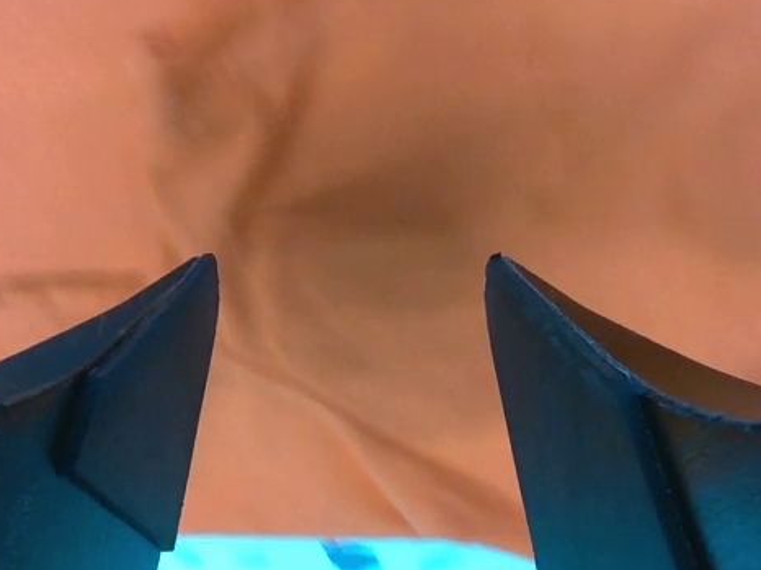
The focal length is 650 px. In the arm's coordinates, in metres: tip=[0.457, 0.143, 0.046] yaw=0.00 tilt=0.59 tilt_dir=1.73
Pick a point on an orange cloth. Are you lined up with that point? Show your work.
Orange cloth: pixel (345, 46)
Going straight down, the gripper lands at: (362, 228)
Error right in the picture ≈ -0.005 m
Error up in the picture ≈ 0.049 m
Picture right, in the arm's axes = (cos(yaw), sin(yaw)) = (cos(0.00), sin(0.00)) = (1.000, 0.000)
Picture up, in the arm's axes = (-sin(yaw), cos(yaw)) = (0.000, 1.000)
Move = error right × picture right + error up × picture up = -0.005 × (1.000, 0.000) + 0.049 × (0.000, 1.000) = (-0.005, 0.049) m
Target = tip + move = (0.457, 0.143) + (-0.005, 0.049) = (0.452, 0.192) m
Length of the move = √((-0.005)² + 0.049²) = 0.049 m
Lined up (within 0.02 m)? 0.049 ≥ 0.02, so no
